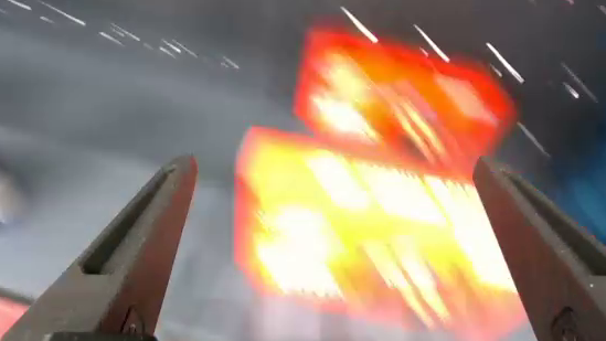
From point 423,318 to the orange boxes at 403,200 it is 0.11 metres.
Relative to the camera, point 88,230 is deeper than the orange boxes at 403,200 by 0.06 metres.
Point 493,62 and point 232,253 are 0.34 metres apart.
